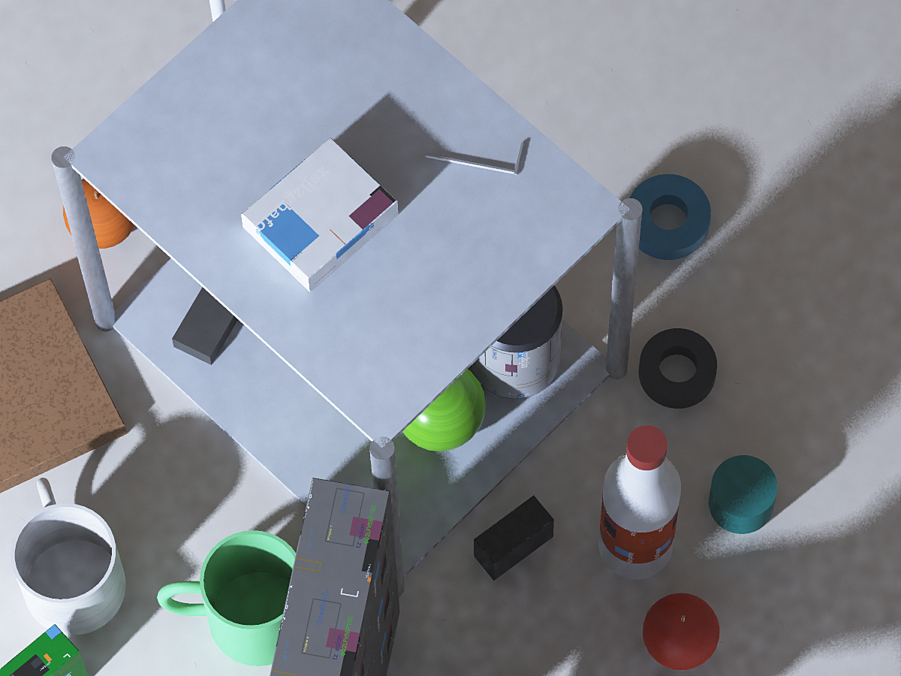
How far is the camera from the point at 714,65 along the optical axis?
120.74 inches

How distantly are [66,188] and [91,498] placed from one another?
320mm

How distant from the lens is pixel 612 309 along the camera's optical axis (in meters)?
2.833

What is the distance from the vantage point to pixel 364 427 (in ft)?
8.535

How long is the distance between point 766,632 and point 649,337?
0.270 metres

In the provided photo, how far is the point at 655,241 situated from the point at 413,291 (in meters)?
0.399

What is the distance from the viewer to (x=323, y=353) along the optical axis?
8.608ft

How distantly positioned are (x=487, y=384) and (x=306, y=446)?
156mm

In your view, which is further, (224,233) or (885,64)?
(885,64)

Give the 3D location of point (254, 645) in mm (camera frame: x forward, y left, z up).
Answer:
(2818, 153, -241)

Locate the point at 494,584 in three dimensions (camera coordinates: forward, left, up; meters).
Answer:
(2.893, -0.035, -0.199)

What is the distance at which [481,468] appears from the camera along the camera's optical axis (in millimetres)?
2925

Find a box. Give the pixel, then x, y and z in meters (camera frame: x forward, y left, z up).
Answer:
(320,214), at (2.638, 0.096, 0.091)

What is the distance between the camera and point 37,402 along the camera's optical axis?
2934mm

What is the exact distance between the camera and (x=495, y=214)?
2664mm

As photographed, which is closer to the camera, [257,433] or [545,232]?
[545,232]

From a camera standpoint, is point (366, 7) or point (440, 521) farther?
point (440, 521)

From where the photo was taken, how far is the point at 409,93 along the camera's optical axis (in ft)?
8.867
